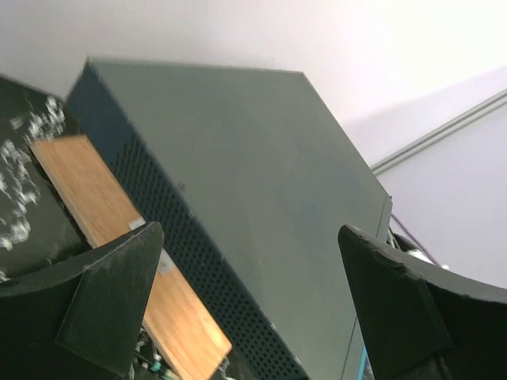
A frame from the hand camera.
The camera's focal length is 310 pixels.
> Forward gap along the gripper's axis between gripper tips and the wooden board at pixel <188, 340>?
5.3 cm
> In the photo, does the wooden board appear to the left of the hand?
yes
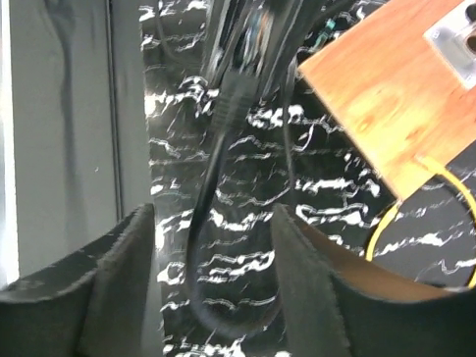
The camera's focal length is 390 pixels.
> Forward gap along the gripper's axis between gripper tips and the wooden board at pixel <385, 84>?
32.7 cm
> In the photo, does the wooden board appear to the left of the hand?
no
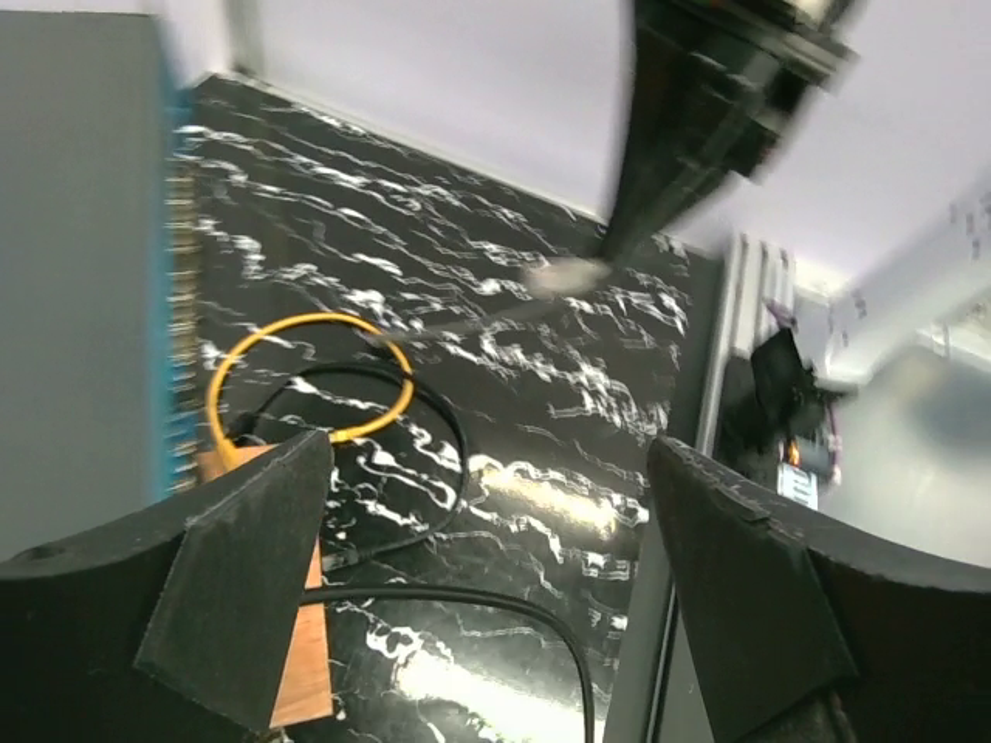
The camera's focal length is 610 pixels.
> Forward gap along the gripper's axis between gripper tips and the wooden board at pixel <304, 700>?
2.0 cm
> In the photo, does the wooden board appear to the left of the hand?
yes
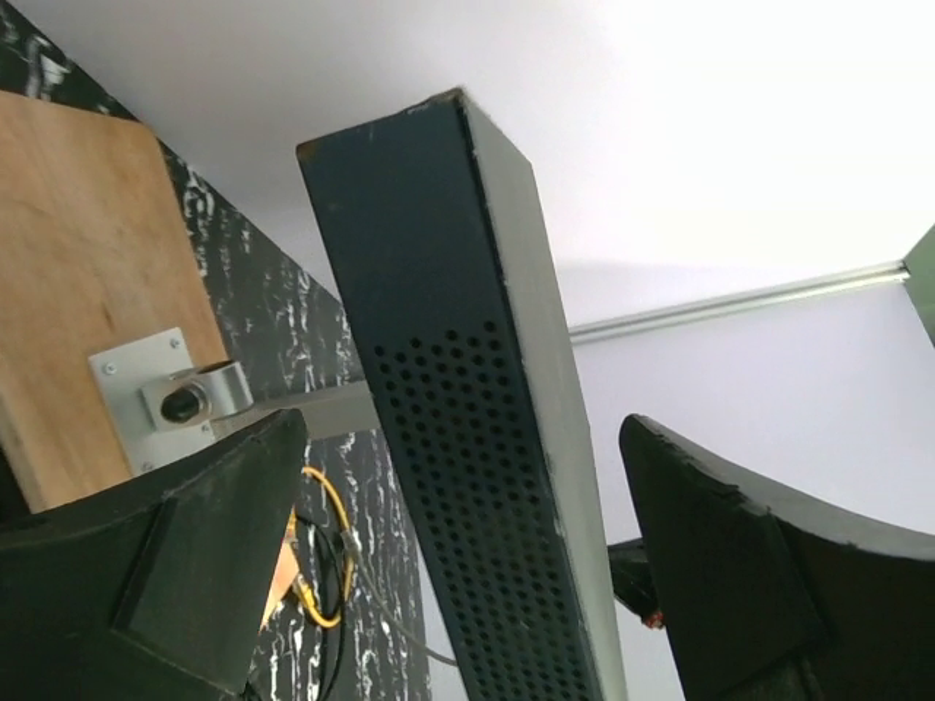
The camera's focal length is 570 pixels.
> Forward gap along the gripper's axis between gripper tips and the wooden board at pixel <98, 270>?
21.8 cm
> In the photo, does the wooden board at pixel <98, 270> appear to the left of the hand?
yes
